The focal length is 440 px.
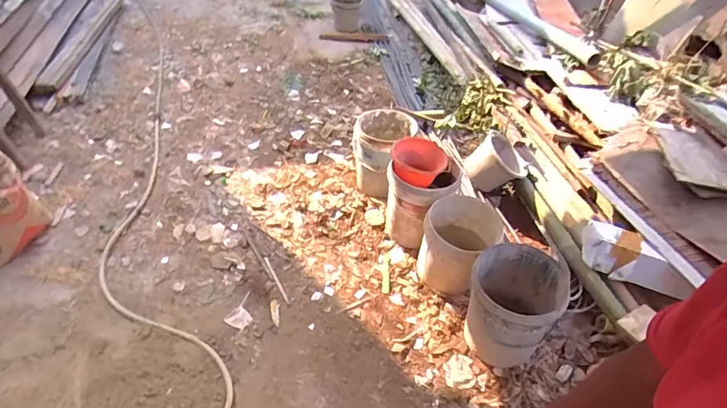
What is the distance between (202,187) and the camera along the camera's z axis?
220.5cm

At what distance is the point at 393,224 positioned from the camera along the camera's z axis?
1.93 m

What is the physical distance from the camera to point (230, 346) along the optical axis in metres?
1.58

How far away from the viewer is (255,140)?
8.123ft

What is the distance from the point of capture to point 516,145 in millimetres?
2265

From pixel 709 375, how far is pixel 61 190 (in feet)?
8.15

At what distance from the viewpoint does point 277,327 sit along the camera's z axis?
1.67 m

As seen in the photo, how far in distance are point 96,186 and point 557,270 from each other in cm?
208.5

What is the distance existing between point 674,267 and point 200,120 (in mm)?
2431

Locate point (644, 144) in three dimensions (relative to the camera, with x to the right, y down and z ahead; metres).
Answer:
(1.397, -0.294, 2.176)

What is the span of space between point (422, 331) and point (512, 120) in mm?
1309

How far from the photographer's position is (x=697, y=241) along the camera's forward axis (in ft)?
5.76

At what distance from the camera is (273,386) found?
150.4 cm

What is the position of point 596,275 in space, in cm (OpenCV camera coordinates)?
(91.6, 28.3, 172.7)

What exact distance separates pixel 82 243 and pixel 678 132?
2.90 m

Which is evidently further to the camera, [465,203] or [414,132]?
[414,132]

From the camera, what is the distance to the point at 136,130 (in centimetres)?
248.1

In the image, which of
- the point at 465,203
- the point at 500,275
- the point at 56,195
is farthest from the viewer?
the point at 56,195

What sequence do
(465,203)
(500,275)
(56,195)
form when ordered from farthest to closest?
(56,195) → (465,203) → (500,275)

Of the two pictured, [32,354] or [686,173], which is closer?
[32,354]

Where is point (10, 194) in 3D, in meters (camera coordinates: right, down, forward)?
(-1.379, -0.038, 1.714)

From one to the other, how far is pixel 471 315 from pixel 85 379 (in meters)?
1.21

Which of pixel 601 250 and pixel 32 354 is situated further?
pixel 601 250
